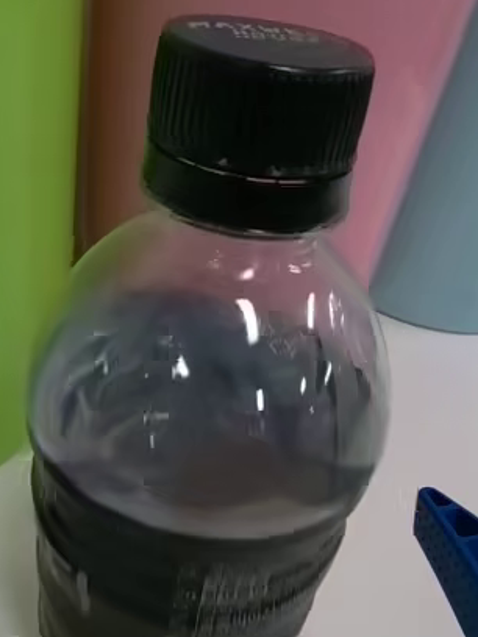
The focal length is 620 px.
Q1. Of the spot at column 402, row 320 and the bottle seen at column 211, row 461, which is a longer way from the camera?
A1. The spot at column 402, row 320.

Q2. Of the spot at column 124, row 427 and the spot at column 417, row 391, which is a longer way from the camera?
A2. The spot at column 417, row 391.

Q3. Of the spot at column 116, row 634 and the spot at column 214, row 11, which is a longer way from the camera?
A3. The spot at column 214, row 11.

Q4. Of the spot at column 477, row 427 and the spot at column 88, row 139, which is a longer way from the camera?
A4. The spot at column 477, row 427.

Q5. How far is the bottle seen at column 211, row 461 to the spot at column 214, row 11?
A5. Roughly 15.8 cm.

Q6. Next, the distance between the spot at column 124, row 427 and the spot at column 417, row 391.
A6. Roughly 26.3 cm.

